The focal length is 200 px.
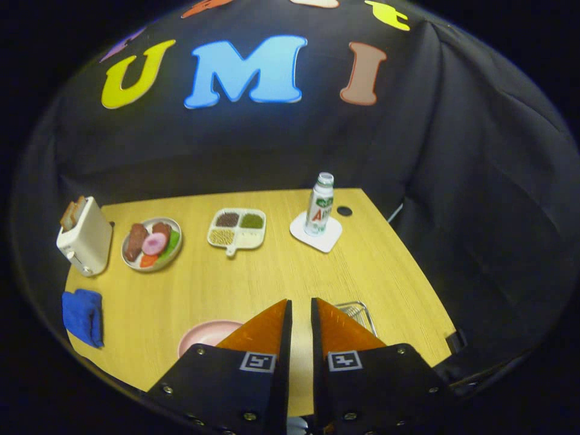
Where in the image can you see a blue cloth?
[83,315]

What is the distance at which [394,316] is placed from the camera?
337 millimetres

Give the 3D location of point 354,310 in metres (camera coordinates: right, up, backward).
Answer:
(0.135, -0.229, -0.354)

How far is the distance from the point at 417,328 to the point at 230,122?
2.589 feet

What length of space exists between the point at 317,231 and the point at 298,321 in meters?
0.27

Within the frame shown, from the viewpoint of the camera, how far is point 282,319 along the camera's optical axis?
0.11 m

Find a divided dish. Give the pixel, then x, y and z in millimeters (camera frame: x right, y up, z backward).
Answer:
(237, 229), at (-141, -35, -505)

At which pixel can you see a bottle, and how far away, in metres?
(321, 203), 0.446 metres

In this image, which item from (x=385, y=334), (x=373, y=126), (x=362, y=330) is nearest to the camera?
(x=362, y=330)

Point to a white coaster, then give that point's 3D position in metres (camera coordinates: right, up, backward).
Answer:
(324,241), at (0.093, -0.074, -0.518)

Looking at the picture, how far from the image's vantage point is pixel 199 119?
444 mm

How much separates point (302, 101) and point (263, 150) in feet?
0.71

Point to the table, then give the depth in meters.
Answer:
(287, 278), 0.416 meters

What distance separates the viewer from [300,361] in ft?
0.84

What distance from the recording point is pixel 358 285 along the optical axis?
0.41 meters

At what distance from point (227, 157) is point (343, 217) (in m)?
0.43

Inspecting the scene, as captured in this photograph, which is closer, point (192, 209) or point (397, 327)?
point (397, 327)

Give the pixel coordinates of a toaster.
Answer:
[84, 237]

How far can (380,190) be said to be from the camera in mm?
758

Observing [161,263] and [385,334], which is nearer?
[385,334]

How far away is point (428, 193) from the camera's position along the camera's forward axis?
1.905 feet

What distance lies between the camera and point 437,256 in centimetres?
54.3

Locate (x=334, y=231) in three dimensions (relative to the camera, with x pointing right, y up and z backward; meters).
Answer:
(0.128, -0.047, -0.551)
